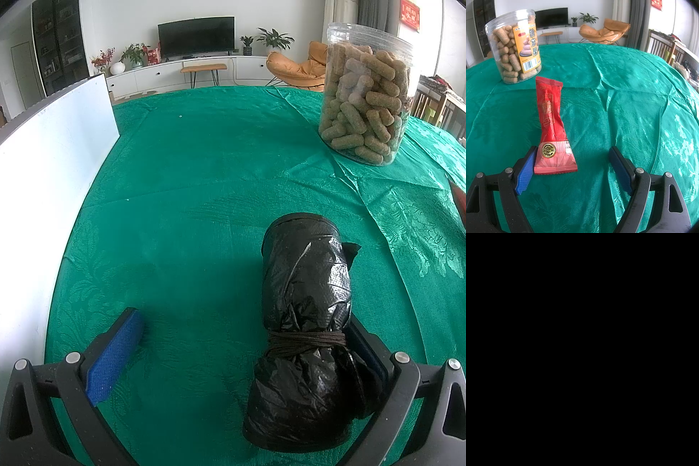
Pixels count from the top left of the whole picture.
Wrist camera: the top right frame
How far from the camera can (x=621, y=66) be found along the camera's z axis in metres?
0.272

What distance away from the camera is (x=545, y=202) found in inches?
3.19

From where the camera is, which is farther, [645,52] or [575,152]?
[645,52]

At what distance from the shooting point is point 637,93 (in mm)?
197

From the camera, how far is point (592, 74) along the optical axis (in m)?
0.228

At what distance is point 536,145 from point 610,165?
0.089m

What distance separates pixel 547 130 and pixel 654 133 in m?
0.149

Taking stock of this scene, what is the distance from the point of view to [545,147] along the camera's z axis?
96 mm

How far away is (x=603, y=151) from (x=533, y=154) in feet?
0.250

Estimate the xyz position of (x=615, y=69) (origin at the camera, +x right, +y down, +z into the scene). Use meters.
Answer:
(0.086, -0.120, 0.256)

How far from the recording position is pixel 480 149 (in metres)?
0.104

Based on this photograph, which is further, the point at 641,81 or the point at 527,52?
the point at 641,81

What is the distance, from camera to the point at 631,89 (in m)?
0.204

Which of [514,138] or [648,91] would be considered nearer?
[514,138]

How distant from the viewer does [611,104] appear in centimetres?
17.2

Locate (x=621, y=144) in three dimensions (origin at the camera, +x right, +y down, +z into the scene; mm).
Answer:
(50, 35, 129)

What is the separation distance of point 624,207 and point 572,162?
0.254 feet
